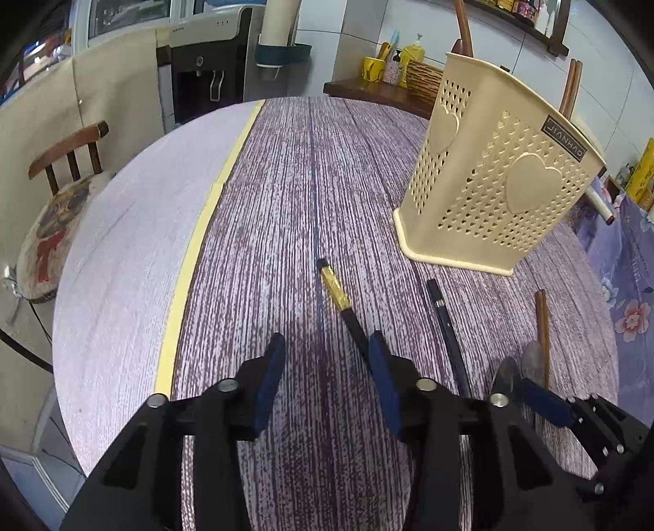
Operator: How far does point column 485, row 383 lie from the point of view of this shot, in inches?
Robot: Its depth is about 5.3 in.
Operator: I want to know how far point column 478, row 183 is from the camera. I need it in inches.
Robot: Its depth is about 5.0 in.
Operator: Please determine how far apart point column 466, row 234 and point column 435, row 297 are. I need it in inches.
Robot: 2.1 in
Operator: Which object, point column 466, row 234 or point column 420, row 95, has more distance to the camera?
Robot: Probably point column 420, row 95.
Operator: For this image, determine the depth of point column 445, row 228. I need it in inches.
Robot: 6.4 in.
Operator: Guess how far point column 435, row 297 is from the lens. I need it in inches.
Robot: I'd estimate 6.6 in.
